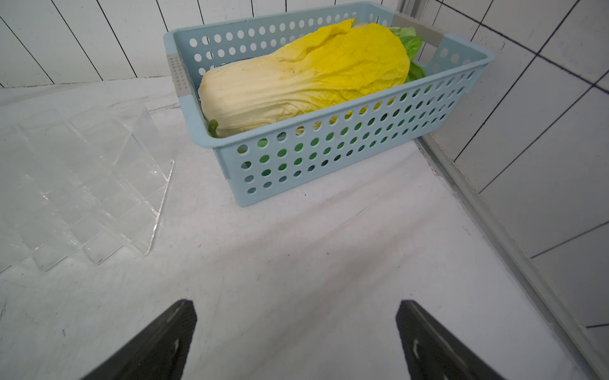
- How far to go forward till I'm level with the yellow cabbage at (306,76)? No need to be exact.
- Close to 17 cm.
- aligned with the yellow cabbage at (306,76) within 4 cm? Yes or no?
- No.
